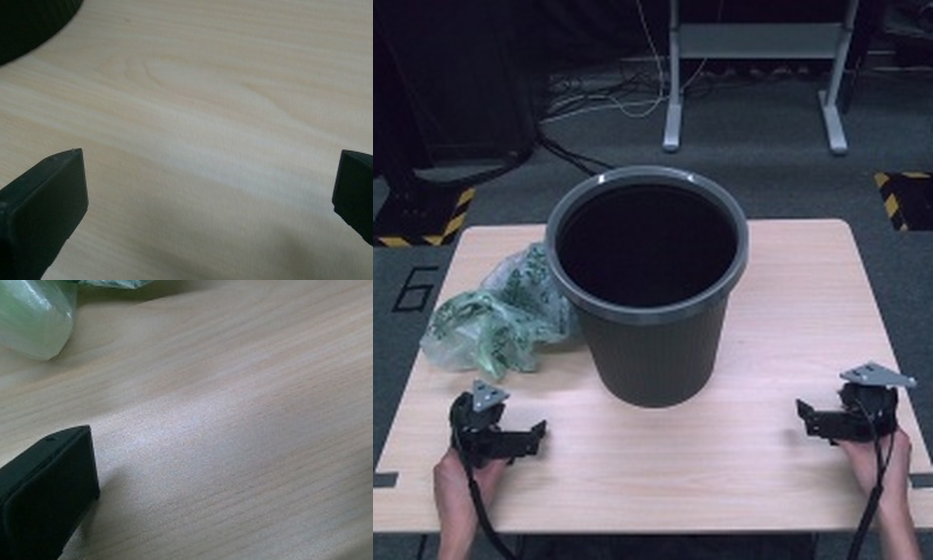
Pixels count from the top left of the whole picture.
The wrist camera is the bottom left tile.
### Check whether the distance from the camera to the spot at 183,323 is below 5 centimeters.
no

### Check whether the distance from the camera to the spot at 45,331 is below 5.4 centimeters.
no

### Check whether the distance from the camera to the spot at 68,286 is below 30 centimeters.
yes

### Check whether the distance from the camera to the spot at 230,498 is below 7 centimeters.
no

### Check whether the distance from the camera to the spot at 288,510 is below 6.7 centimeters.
no

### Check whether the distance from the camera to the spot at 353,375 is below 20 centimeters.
yes

